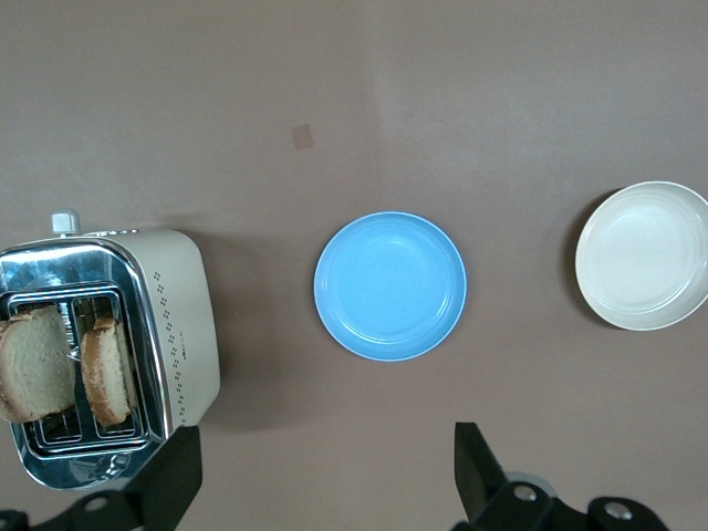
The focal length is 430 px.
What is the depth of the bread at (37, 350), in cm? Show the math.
Real size ≈ 10.1 cm
Edge pixels: (37, 309), (37, 419)
Size in pixels = 419 − 309 = 110 px
Distance from the camera = focal length × real size / size in pixels = 430 × 10.1 / 110 = 39.5 cm
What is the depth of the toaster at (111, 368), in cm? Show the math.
Real size ≈ 24.6 cm
Edge pixels: (99, 233), (122, 479)
Size in pixels = √((122 − 99)² + (479 − 233)²) = 247 px
Distance from the camera = focal length × real size / size in pixels = 430 × 24.6 / 247 = 42.8 cm
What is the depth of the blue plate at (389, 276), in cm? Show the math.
Real size ≈ 20.0 cm
Edge pixels: (314, 286), (466, 286)
Size in pixels = 466 − 314 = 152 px
Distance from the camera = focal length × real size / size in pixels = 430 × 20.0 / 152 = 56.6 cm
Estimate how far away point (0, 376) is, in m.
0.361
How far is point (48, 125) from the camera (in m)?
0.548
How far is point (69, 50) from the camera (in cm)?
53.6
